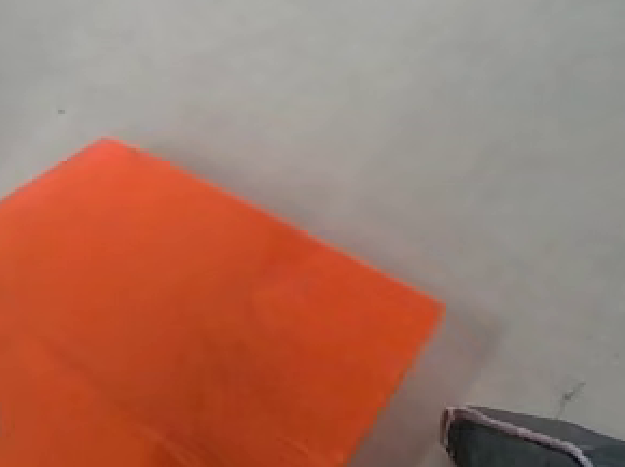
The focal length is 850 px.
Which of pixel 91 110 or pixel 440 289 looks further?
pixel 91 110

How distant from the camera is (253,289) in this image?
0.125 m

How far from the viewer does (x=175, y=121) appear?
0.161 metres

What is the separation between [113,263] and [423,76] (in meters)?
0.058

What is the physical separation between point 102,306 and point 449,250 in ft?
0.180

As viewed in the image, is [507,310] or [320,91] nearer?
[507,310]

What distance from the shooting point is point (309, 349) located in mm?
117

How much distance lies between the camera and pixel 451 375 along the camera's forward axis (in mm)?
112

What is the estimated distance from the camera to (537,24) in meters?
0.137

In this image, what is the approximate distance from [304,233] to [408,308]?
0.82 inches

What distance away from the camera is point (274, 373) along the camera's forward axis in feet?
0.383

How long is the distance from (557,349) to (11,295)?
90mm

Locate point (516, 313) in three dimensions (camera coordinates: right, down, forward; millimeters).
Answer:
(26, 11, 114)

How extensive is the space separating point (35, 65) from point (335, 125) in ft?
0.280

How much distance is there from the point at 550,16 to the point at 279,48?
0.046 meters

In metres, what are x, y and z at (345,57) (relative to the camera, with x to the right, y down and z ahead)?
(0.005, -0.029, 0.150)

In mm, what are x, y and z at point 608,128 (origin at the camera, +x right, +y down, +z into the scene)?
(39, -14, 123)

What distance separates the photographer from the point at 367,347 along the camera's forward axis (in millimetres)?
115

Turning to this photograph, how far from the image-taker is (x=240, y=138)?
150mm

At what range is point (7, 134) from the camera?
0.184 meters
